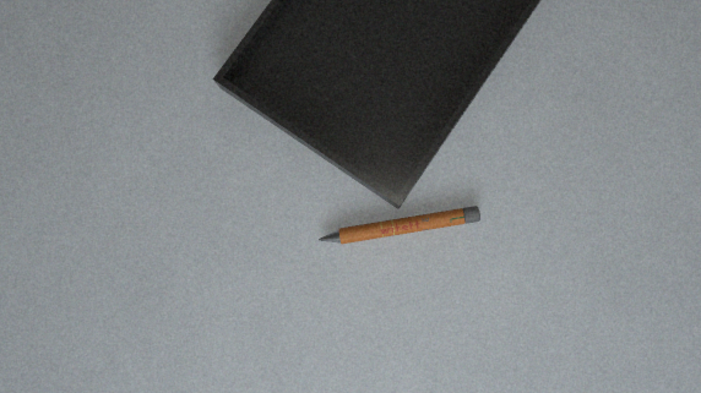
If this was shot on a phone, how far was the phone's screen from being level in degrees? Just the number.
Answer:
7
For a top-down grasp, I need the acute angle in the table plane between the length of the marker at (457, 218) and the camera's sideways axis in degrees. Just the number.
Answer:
9
